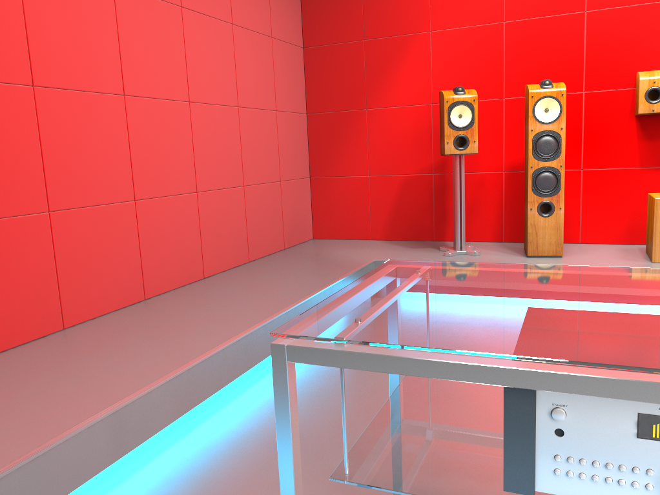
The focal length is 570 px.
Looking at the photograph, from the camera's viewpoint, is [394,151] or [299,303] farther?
[394,151]

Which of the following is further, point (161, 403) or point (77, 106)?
point (77, 106)

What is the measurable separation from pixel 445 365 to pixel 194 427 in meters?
1.54

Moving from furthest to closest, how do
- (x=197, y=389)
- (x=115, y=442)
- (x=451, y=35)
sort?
(x=451, y=35) → (x=197, y=389) → (x=115, y=442)

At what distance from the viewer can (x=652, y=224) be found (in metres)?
3.20

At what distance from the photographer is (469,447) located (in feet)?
2.87

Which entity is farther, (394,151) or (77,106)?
(394,151)

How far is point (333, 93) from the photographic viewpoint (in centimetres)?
440

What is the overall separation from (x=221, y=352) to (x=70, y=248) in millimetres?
880

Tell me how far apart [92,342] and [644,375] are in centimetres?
206

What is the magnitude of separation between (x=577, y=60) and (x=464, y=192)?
1144mm

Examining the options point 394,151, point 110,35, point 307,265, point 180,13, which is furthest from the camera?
point 394,151

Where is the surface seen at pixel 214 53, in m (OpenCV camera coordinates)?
(-0.68, -1.14, 3.37)

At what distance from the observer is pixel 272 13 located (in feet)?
13.1

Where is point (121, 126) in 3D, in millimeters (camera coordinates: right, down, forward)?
(-983, -573, 2702)

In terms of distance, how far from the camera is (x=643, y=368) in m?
0.62

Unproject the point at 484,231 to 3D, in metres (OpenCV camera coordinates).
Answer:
(1.11, -0.12, 4.12)

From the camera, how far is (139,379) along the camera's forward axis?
1.83 m

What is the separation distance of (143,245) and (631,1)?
3245 millimetres

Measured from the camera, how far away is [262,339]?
2.37 meters

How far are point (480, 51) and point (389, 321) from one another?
11.7ft

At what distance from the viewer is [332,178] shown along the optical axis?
452 centimetres

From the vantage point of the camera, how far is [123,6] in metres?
2.70
